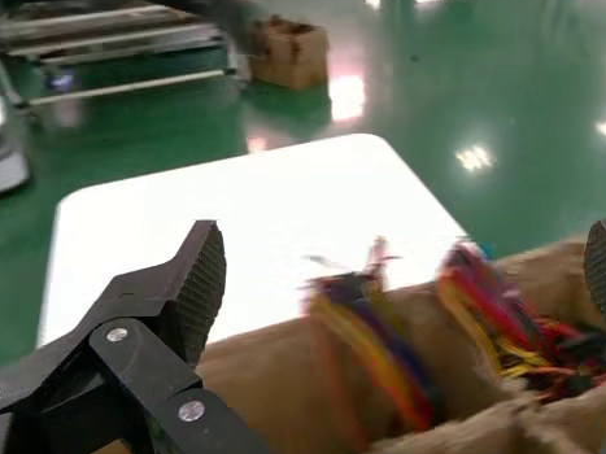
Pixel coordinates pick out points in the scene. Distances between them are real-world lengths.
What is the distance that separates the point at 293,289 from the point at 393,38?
304.5 cm

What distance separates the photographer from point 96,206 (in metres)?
1.011

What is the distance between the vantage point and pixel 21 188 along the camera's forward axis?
232.2 centimetres

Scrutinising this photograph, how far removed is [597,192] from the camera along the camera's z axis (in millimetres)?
1992

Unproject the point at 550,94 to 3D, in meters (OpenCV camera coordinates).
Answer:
(1.231, -0.661, 2.668)

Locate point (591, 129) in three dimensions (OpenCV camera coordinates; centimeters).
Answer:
(127.4, -43.3, 236.1)

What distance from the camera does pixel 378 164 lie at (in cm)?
103.2

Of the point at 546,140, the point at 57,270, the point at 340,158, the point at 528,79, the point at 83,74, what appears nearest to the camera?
the point at 57,270

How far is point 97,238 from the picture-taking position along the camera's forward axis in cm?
93.6

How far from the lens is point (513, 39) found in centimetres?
327.0

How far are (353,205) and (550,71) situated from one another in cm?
242.1

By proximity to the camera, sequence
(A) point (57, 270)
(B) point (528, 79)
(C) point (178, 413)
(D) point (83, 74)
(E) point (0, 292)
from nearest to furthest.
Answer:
(C) point (178, 413)
(A) point (57, 270)
(E) point (0, 292)
(B) point (528, 79)
(D) point (83, 74)

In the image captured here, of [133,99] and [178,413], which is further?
[133,99]

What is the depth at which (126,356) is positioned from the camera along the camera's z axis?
9.8 cm

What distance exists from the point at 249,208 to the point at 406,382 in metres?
0.658

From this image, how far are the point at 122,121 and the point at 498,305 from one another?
2.766 m

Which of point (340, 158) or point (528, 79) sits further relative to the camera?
point (528, 79)

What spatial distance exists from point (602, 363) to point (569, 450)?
9.8 centimetres

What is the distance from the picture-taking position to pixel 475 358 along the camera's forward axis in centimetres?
35.3

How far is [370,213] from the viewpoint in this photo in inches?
36.10

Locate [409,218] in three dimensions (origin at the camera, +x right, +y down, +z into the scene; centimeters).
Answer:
(17.1, -1.4, 89.3)

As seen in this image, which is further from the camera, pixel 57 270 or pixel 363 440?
pixel 57 270

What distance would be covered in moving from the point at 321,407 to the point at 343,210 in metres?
0.582
